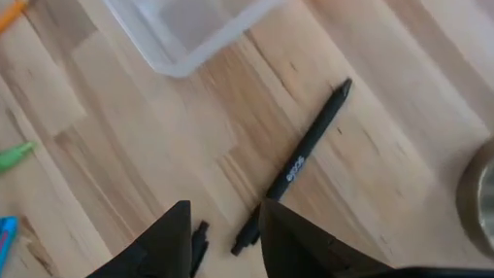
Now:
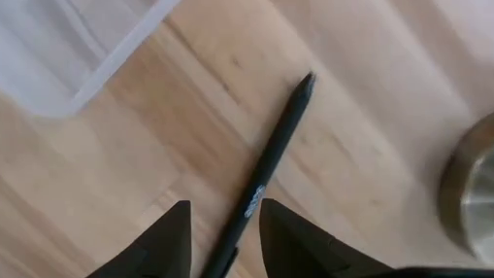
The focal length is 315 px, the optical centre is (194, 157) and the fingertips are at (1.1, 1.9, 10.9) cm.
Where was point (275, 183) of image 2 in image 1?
[312, 161]
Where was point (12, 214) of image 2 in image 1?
[108, 153]
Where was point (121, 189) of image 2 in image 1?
[192, 147]
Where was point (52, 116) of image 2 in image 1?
[163, 73]
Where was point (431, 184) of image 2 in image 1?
[451, 184]
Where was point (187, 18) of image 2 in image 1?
[263, 34]
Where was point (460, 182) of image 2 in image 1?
[476, 182]
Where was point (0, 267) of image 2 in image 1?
[88, 194]
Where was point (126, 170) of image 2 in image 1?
[199, 134]
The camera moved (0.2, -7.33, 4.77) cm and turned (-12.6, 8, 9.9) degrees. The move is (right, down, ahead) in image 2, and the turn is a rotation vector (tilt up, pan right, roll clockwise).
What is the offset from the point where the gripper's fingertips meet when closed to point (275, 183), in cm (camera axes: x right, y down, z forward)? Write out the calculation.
Match in image 1: (312, 161)
Lens distortion: small
Corrected for the turn = (312, 161) rotated by (12.6, -8, -9.9) degrees = (260, 76)
Parallax in y = 76 - 183 = -107 px
Pixels from centre = 76 - 157 = -81 px
Depth = (focal length · move down - pixels from centre · move ahead) / parallax = (315 · (-7.33) - (-81) · 4.77) / (-107) = (-2308.95 - (-386.37)) / (-107) = -1922.58 / (-107) = 18.0 cm
Right of the camera = (x - centre x) · depth / focal length = (275 - 194) · 18.0 / 315 = 4.6 cm
Down from the camera = (y - centre y) · depth / focal length = (183 - 157) · 18.0 / 315 = 1.5 cm
Offset = (right, down, depth) - fingertips = (4.6, 1.5, 18.0) - (1.1, 1.9, 10.9) = (3.5, -0.4, 7.1) cm
If I closed now, would that point be between the fingertips? no
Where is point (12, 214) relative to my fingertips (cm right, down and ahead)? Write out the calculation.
Match in image 1: (108, 153)
Lens distortion: small
Corrected for the turn = (108, 153) rotated by (12.6, -8, -9.9) degrees = (50, 101)
Parallax in y = 101 - 214 = -113 px
Pixels from centre = 101 - 157 = -56 px
Depth = (focal length · move down - pixels from centre · move ahead) / parallax = (315 · (-7.33) - (-56) · 4.77) / (-113) = (-2308.95 - (-267.12)) / (-113) = -2041.83 / (-113) = 18.1 cm
Right of the camera = (x - centre x) · depth / focal length = (12 - 194) · 18.1 / 315 = -10.5 cm
Down from the camera = (y - centre y) · depth / focal length = (214 - 157) · 18.1 / 315 = 3.3 cm
Offset = (right, down, depth) - fingertips = (-10.5, 3.3, 18.1) - (1.1, 1.9, 10.9) = (-11.6, 1.4, 7.2) cm
If I closed now, would that point be between the fingertips? no
